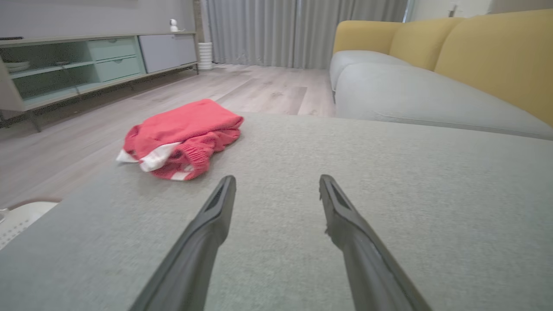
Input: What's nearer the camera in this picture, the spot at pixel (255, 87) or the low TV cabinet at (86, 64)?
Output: low TV cabinet at (86, 64)
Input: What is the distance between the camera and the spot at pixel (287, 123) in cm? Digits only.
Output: 40.1
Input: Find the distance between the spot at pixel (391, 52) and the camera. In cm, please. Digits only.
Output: 227.4
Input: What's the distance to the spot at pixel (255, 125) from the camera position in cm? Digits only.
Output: 39.2
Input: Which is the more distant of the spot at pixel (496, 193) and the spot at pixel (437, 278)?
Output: spot at pixel (496, 193)
